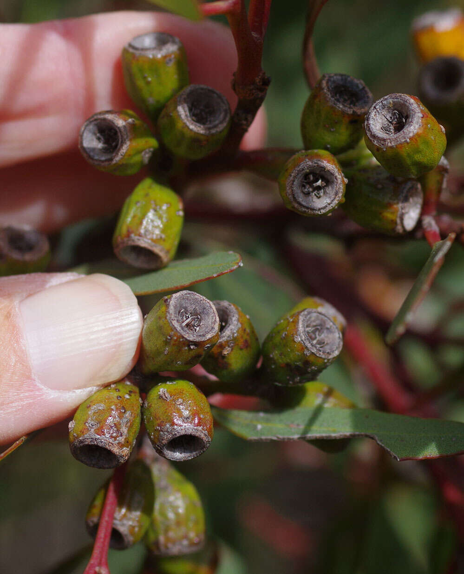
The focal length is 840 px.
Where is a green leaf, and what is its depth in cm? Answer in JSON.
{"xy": [185, 273], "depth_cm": 11.0}
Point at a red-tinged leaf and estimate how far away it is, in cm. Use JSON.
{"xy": [419, 289], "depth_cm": 9.7}
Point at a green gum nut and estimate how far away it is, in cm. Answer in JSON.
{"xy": [174, 514], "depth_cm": 11.6}
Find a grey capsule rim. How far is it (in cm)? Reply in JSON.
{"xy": [381, 117], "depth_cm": 9.9}
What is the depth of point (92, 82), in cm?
13.8
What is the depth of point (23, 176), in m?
0.153
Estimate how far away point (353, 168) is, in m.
0.110
